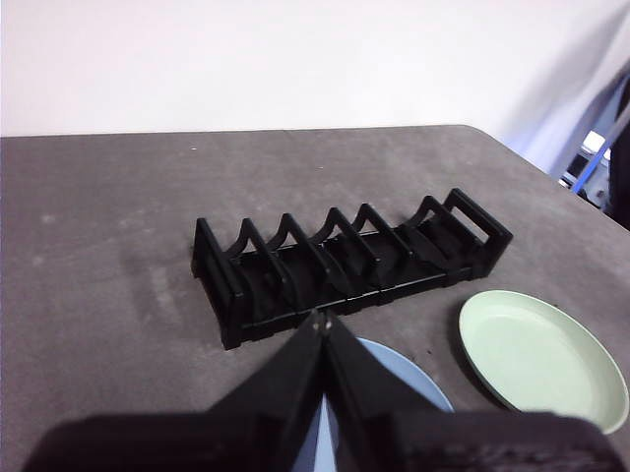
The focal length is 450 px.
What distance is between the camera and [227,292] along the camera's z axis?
0.422m

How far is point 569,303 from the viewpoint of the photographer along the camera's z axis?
64.9 centimetres

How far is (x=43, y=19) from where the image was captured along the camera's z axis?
0.563 m

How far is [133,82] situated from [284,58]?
0.816ft

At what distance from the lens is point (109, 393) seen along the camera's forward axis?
0.383 m

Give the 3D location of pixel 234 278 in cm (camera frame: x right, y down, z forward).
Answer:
(-8.1, 3.9, 41.4)

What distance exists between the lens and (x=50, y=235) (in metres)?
0.503

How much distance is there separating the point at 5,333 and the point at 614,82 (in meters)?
1.660

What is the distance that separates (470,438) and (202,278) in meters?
0.470

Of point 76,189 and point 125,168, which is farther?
point 125,168

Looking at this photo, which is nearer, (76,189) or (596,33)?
(76,189)

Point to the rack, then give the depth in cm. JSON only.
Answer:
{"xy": [345, 260], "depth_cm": 55.2}

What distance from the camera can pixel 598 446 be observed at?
52 millimetres

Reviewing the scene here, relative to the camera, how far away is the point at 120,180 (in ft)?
1.992

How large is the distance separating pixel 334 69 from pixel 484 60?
406 mm

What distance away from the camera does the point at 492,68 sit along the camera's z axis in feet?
3.445

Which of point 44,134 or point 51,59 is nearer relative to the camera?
point 51,59

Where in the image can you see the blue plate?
[408, 375]

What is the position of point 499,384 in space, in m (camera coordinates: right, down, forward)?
(0.194, 0.163, 0.492)
